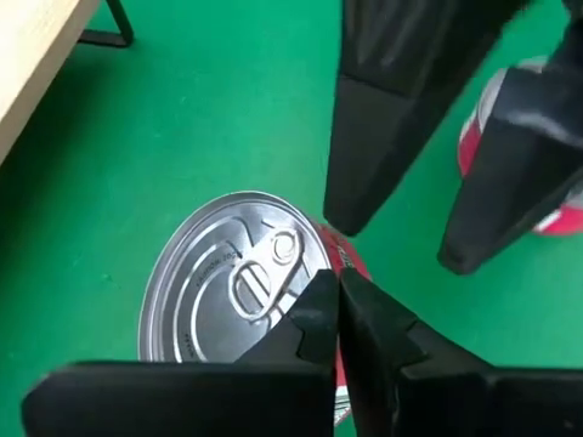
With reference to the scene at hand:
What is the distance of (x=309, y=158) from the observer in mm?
216

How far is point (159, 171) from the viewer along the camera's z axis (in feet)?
0.695

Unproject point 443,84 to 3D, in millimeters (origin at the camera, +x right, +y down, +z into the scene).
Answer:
(31, -28, 80)

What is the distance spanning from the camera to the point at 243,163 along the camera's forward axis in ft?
0.703

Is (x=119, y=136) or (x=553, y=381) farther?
(x=119, y=136)

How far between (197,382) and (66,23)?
22.9cm

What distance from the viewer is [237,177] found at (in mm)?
210

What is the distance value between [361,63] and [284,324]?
60mm

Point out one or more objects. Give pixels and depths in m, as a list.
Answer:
- silver lid (228, 285): 0.137 m

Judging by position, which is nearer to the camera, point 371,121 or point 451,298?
point 371,121

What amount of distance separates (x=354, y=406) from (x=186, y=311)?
0.258ft

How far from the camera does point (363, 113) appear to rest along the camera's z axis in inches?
3.53

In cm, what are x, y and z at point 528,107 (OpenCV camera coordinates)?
(7.8, -3.7, 12.8)

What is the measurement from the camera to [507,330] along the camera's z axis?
0.175m

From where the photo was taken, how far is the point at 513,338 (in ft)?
0.570

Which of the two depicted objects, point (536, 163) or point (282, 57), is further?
point (282, 57)

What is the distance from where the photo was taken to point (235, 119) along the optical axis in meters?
0.228

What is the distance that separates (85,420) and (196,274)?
0.109m
